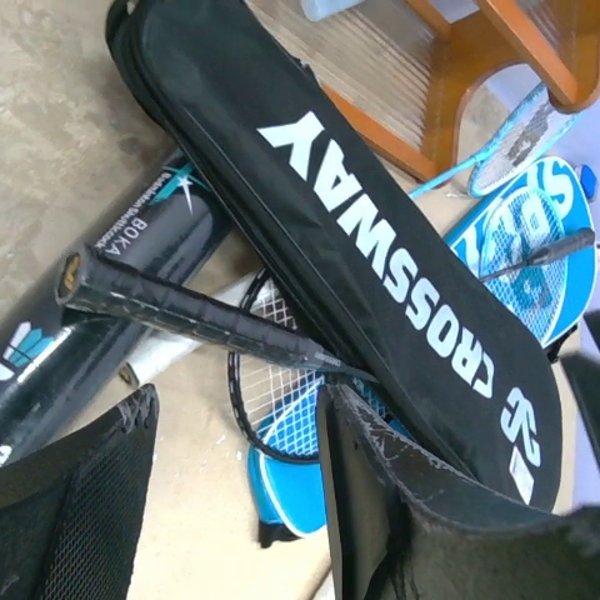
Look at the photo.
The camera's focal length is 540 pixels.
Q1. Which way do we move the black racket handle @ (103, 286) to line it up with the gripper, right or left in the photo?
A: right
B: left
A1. A: right

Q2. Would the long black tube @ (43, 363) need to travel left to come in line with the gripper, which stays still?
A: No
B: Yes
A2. A: No

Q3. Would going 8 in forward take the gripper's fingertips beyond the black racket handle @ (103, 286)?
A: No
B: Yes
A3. B: Yes

